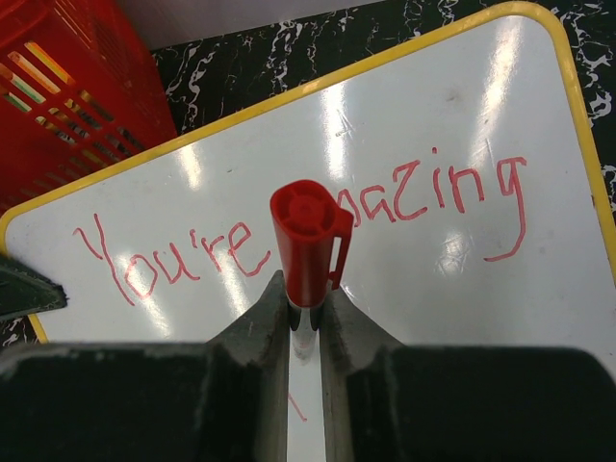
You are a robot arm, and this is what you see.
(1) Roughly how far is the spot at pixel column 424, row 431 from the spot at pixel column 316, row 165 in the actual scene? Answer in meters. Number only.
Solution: 0.181
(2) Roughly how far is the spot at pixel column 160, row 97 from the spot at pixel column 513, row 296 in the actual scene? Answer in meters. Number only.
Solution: 0.480
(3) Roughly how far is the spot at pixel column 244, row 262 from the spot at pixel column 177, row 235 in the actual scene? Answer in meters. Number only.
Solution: 0.044
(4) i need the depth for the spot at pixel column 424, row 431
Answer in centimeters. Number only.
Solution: 3.0
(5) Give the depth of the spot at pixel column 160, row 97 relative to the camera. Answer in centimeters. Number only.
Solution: 49.7
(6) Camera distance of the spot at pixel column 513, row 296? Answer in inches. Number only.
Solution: 7.7
